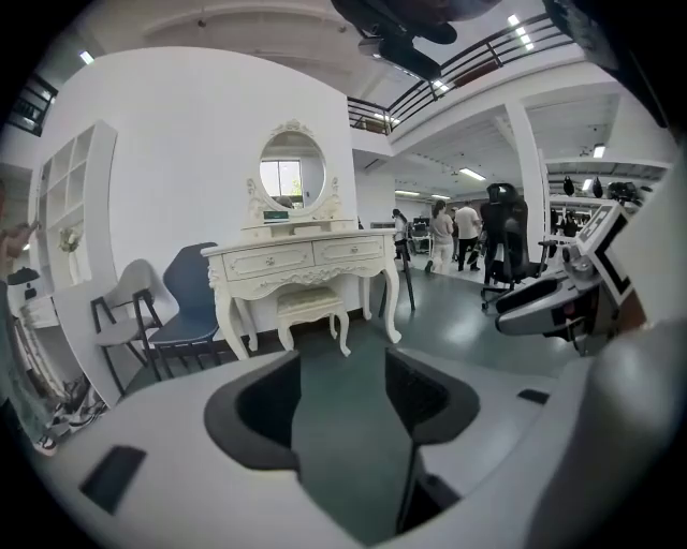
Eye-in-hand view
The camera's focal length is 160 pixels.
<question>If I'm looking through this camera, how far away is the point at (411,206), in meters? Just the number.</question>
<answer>4.516</answer>
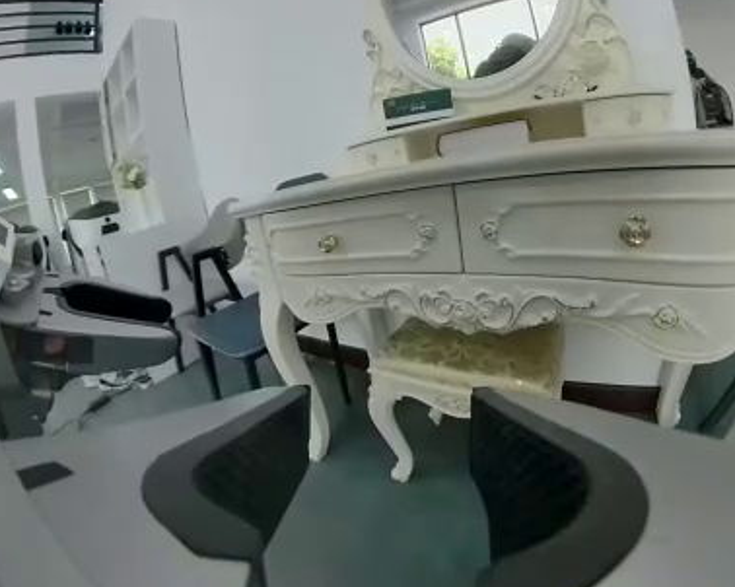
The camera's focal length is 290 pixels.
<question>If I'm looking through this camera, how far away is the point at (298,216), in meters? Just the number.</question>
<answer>0.476</answer>
